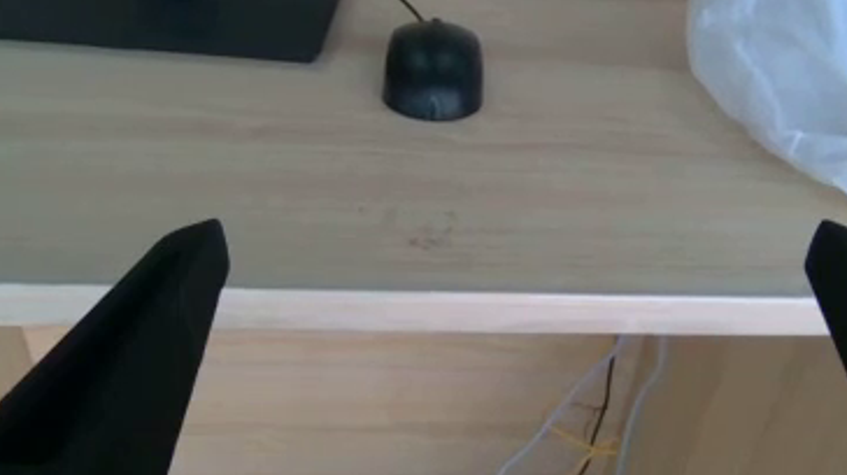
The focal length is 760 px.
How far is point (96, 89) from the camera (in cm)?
37.5
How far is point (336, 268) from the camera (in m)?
0.268
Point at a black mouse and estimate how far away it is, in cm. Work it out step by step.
Location: (433, 61)
Edge pixels: (387, 69), (482, 69)
Span in pixels = 482 - 387 = 95 px
Real span ≈ 4.9 cm
Depth = focal length × real span / span in pixels = 760 × 4.9 / 95 = 39.2 cm
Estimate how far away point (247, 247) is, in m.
0.274
